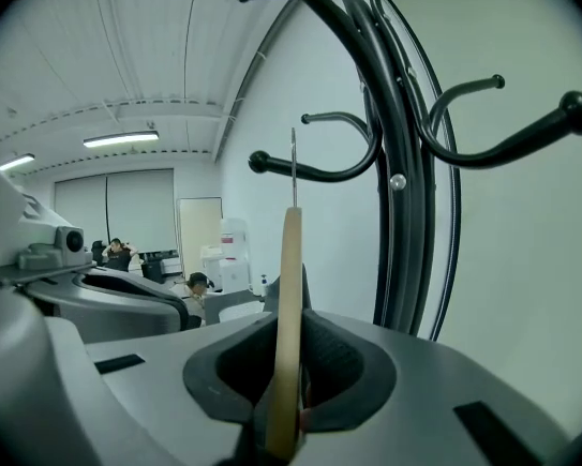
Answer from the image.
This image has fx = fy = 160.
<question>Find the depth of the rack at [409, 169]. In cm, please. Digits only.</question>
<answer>10.0</answer>
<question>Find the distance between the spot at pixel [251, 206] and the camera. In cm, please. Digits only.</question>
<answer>150.8</answer>
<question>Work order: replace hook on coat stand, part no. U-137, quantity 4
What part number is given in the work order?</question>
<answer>U-137</answer>
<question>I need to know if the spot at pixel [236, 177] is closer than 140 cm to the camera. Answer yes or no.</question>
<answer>No</answer>
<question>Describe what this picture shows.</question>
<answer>A thin pointed tool with a pale handle stands upright in front of the camera, with a black rack with curved hooks behind it and people in a white-walled room in the background.</answer>
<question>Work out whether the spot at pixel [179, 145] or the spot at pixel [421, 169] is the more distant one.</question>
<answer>spot at pixel [179, 145]</answer>
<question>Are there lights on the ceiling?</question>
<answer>Yes, there are.</answer>
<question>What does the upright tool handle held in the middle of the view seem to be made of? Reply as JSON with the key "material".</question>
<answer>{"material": "wood"}</answer>
